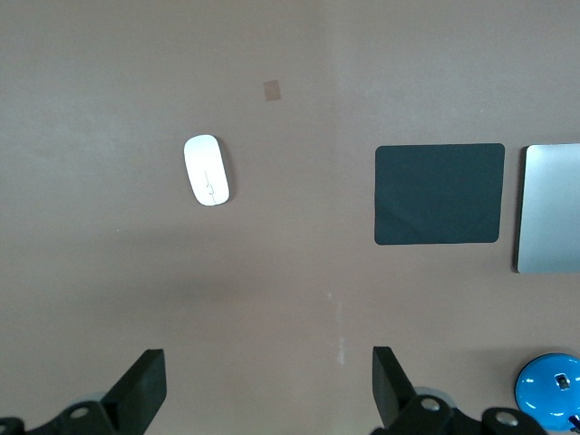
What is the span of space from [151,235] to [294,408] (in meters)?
0.41

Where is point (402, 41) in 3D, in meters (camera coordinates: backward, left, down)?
(-0.530, -0.167, -0.274)

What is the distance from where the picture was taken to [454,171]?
0.56m

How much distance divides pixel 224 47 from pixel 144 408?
1.749 feet

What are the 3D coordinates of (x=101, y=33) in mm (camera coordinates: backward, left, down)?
(-540, 296, -291)

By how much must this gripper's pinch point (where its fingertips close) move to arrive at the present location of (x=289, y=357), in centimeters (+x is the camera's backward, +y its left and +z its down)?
(-46.5, -0.4, 18.2)

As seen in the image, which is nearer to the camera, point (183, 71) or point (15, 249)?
point (183, 71)

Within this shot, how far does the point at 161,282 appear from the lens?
2.001 feet

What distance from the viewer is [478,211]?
1.879ft

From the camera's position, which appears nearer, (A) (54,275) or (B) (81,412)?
(B) (81,412)

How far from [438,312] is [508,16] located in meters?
0.48

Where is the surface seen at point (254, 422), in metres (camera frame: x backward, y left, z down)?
(-0.655, 0.073, 0.378)

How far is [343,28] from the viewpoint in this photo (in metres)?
0.53

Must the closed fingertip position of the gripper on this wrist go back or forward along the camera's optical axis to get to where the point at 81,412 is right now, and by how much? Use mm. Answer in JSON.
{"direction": "back", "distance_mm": 61}

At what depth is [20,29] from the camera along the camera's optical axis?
1.776 feet

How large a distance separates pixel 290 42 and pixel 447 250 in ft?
1.38

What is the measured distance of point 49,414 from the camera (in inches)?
26.09

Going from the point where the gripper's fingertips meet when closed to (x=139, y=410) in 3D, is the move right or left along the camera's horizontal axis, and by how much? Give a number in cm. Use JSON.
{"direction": "left", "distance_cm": 4.5}

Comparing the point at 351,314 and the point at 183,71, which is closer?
the point at 183,71

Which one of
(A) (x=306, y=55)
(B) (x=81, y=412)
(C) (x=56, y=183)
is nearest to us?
(B) (x=81, y=412)

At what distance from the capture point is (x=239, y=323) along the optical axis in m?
0.62

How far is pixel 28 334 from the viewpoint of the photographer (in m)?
0.63

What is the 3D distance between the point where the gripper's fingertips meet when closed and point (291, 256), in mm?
432

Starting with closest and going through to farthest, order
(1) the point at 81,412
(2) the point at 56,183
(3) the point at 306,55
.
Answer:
(1) the point at 81,412, (3) the point at 306,55, (2) the point at 56,183

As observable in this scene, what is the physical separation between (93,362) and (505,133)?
81.2cm

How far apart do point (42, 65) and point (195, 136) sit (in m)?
0.26

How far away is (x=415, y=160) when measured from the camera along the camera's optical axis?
56.1cm
